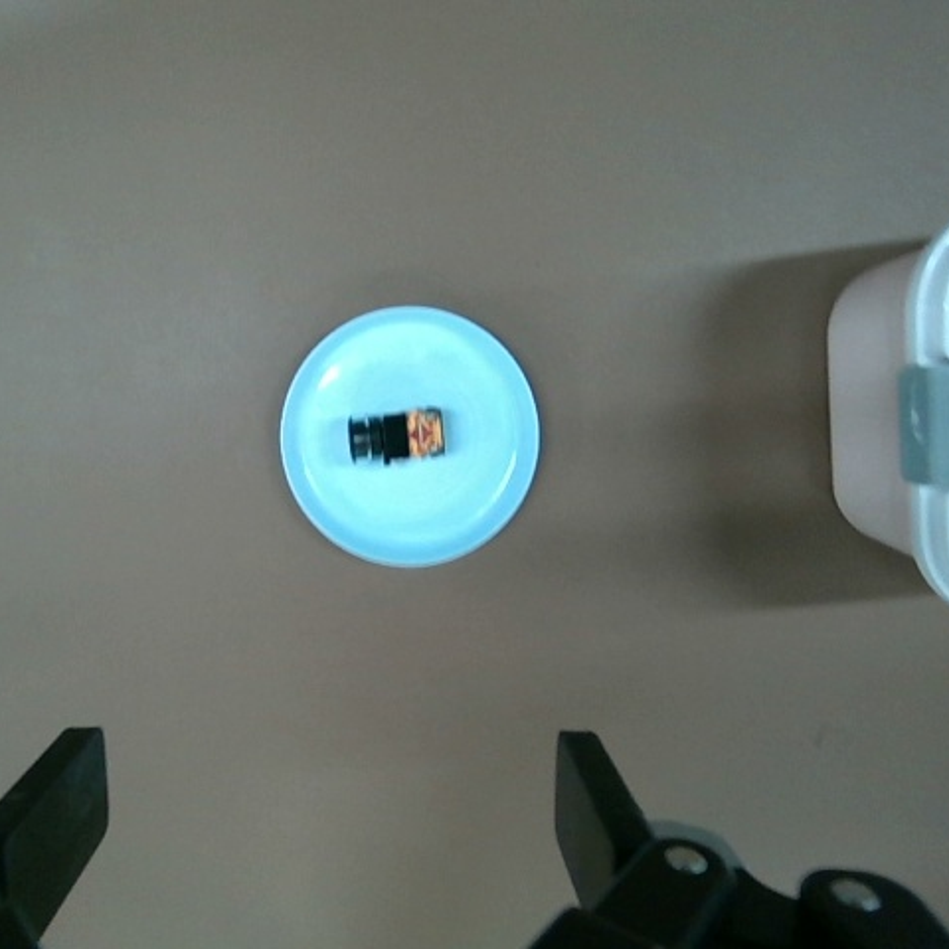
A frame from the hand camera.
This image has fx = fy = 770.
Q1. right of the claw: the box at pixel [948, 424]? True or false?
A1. true

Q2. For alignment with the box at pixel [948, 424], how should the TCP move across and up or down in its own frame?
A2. It's 31.0 cm right and 7.2 cm up in the gripper's frame.

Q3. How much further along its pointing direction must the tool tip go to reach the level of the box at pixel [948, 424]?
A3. About 24.4 cm, forward only.

